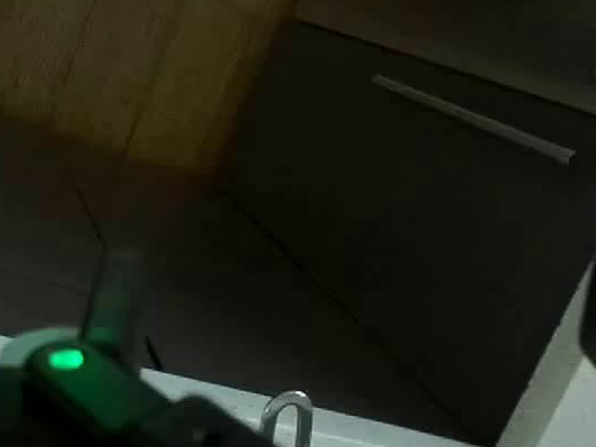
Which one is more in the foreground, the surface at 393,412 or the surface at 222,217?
Between the surface at 393,412 and the surface at 222,217, the one closer to the camera is the surface at 393,412.
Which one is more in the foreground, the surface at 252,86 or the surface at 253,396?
Between the surface at 252,86 and the surface at 253,396, the one closer to the camera is the surface at 253,396.
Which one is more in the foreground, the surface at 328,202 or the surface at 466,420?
Between the surface at 328,202 and the surface at 466,420, the one closer to the camera is the surface at 466,420.
